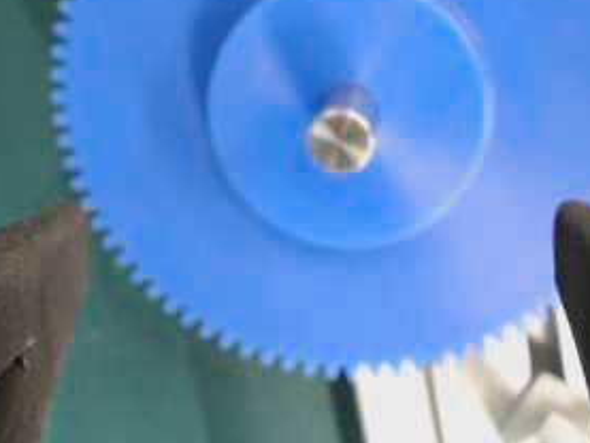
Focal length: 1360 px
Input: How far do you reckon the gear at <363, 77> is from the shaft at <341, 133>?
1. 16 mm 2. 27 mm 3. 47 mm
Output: 1
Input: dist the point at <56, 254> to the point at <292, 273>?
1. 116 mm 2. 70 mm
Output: 1
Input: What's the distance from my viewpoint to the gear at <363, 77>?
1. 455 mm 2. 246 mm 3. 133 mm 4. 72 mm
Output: 2
